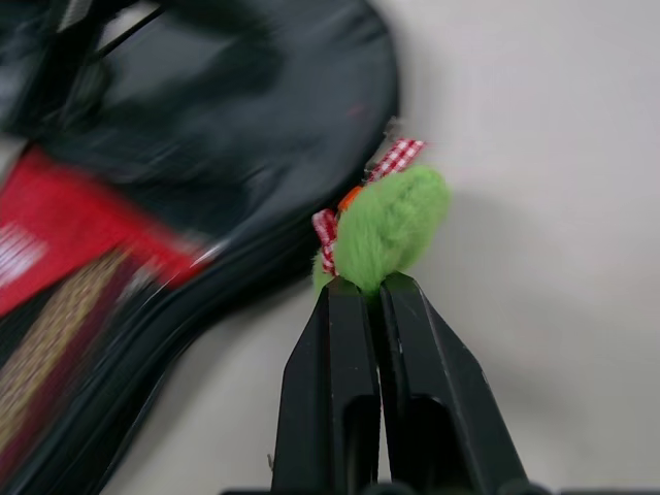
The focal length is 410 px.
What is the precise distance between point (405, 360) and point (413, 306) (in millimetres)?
13

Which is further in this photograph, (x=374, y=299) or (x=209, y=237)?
(x=209, y=237)

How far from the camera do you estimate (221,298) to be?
0.458 feet

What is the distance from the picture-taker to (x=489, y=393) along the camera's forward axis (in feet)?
0.204

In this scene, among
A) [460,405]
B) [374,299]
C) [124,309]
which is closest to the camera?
[460,405]

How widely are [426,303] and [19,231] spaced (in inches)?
6.30

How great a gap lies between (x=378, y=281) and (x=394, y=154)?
0.056 metres

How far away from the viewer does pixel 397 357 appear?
6.6 centimetres

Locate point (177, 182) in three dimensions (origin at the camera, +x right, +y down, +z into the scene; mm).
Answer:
(-56, -25, 154)

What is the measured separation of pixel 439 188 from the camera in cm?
10.2

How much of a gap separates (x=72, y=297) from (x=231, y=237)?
6.3 cm

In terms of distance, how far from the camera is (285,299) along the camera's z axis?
0.149 meters

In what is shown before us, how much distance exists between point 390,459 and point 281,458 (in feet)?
0.068

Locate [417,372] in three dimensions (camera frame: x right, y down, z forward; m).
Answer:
(0.014, 0.020, 0.063)

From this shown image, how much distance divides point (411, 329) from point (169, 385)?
113 mm

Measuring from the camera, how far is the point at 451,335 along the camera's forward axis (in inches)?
2.77

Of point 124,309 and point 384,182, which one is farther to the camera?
point 124,309

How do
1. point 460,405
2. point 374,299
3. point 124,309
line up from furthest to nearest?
point 124,309, point 374,299, point 460,405

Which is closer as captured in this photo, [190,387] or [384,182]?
[384,182]

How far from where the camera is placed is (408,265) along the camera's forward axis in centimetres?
10.0

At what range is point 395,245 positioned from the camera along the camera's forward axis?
0.091 metres

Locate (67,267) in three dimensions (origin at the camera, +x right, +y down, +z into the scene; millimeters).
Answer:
(-95, 8, 149)

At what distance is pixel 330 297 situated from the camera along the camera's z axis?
0.079 meters
